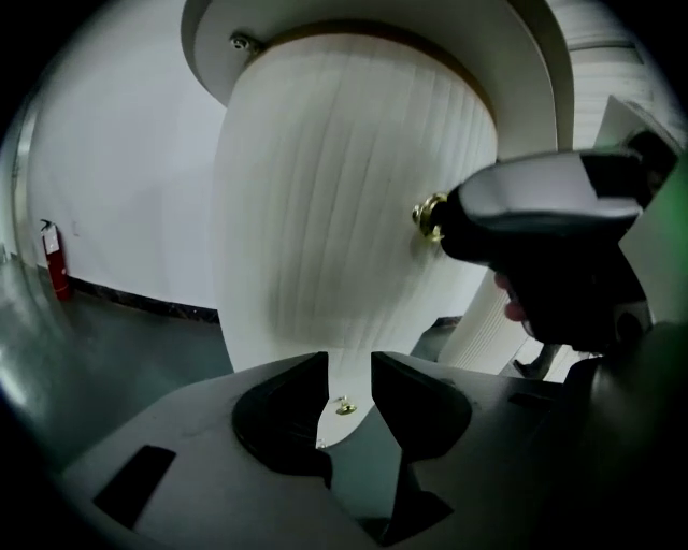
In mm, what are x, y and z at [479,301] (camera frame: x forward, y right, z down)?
(519, 516, 104)

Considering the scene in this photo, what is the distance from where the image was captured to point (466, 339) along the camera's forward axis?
0.554m

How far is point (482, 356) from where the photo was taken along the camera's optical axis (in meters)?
0.499

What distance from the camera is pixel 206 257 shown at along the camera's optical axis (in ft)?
1.686

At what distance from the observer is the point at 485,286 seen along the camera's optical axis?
0.508 metres

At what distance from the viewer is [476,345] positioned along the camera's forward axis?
51.0 centimetres

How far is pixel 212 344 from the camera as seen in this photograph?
525 mm

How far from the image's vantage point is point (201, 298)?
56.7 cm

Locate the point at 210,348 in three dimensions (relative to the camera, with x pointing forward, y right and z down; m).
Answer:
(0.505, -0.549, 0.299)

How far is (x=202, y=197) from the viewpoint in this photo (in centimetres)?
42.6

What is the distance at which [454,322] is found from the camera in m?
1.093
